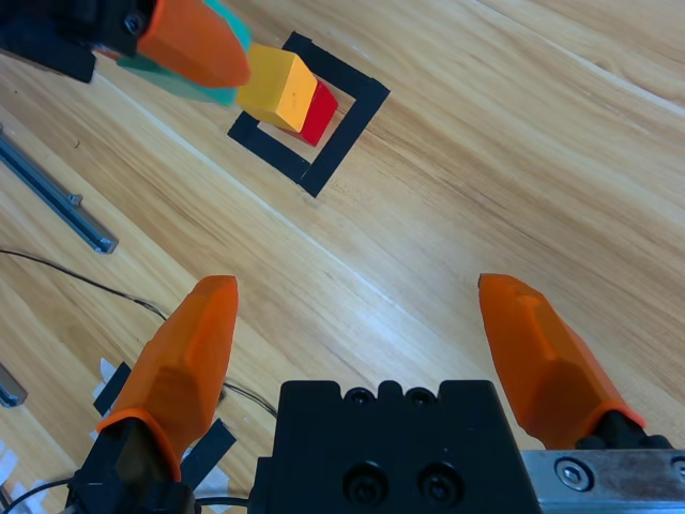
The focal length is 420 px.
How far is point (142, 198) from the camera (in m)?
0.388
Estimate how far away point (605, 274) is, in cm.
28.3
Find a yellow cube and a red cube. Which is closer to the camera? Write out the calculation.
Yellow cube: at (276, 95), depth ≈ 26.4 cm
Red cube: at (324, 104), depth ≈ 31.5 cm
Comparison: 26.4 < 31.5
Closer: yellow cube
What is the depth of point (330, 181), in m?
0.338
